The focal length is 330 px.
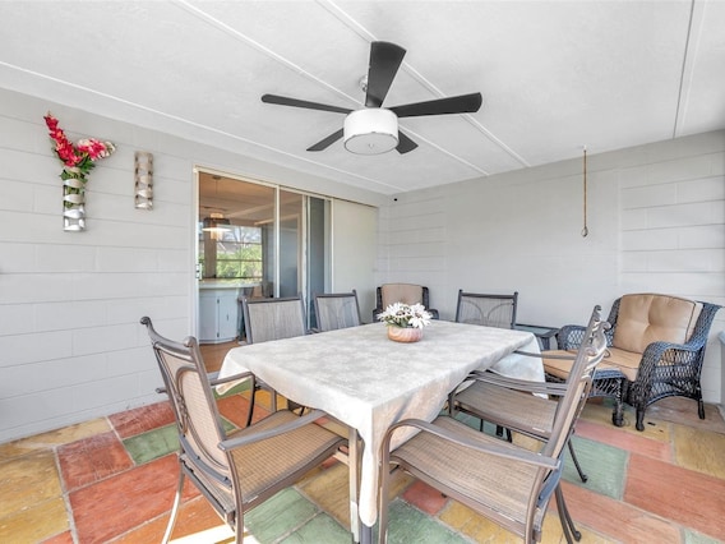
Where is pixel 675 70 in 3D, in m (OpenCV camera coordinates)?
(1.95, -1.25, 2.09)

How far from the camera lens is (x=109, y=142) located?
2.69 meters

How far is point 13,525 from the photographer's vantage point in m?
1.57

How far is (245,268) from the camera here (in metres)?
4.62

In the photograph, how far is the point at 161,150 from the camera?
119 inches

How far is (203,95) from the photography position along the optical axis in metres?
2.39

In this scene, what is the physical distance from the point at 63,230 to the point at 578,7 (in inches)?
142

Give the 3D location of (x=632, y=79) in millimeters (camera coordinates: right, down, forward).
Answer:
(1771, -1262, 2200)

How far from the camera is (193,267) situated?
3.24m

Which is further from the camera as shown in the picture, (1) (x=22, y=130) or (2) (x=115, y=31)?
(1) (x=22, y=130)

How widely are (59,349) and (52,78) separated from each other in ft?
6.35

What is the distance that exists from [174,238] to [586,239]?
170 inches

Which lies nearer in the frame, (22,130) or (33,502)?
(33,502)

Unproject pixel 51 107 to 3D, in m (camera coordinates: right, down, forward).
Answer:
(-2.35, -1.24, 2.46)

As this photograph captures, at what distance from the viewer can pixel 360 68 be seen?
2035 mm

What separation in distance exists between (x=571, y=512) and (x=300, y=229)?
3.82 meters

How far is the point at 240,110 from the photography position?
8.61 ft

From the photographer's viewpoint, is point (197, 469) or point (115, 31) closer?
point (197, 469)

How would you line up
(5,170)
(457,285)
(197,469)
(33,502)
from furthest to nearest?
1. (457,285)
2. (5,170)
3. (33,502)
4. (197,469)

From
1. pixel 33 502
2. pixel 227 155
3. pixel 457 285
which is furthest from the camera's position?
pixel 457 285

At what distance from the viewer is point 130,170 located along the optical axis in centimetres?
284

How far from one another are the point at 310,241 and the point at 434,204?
1.94m

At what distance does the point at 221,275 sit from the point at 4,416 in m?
2.65
